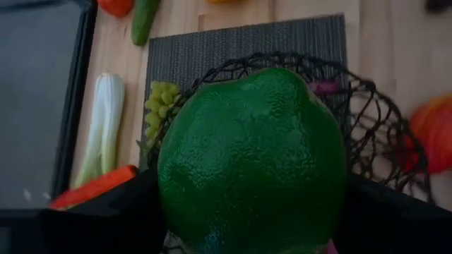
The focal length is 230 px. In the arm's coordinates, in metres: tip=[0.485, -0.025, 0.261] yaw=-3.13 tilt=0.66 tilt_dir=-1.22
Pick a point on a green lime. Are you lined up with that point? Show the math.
Green lime: at (251, 162)
Spot straight below the gripper: (248, 168)
Gap right in the picture ~ 0.008 m
Gap up in the picture ~ -0.002 m
Picture right, in the arm's axes = (cos(yaw), sin(yaw)) = (cos(-3.13), sin(-3.13)) = (-1.000, -0.012)
Picture up, in the arm's axes = (-sin(yaw), cos(yaw)) = (0.012, -1.000)
Move = gap right * picture right + gap up * picture up = 0.008 * (-1.000, -0.012) + (-0.002) * (0.012, -1.000) = (-0.008, 0.002) m
Target = tip + move = (0.485, -0.025) + (-0.008, 0.002) = (0.477, -0.023) m
Distance to move = sqrt((-0.008)**2 + 0.002**2) = 0.008 m
Lined up (within 0.02 m)? 0.008 < 0.02, so yes
